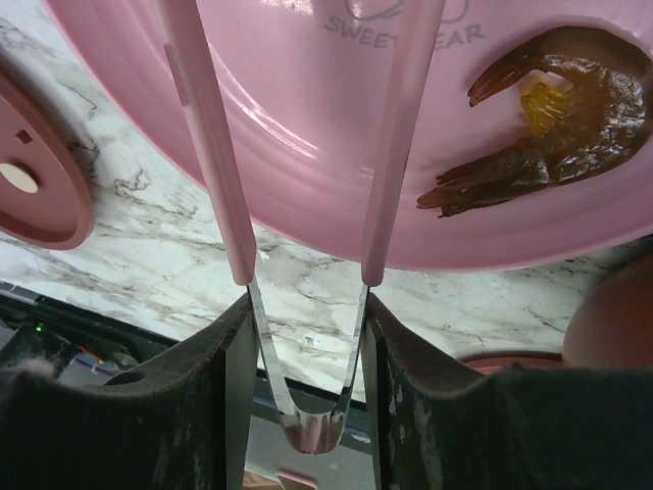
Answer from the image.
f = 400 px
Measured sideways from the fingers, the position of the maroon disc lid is 17 cm to the left.
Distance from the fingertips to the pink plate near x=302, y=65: 8 cm.
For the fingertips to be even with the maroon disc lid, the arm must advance 9 cm.
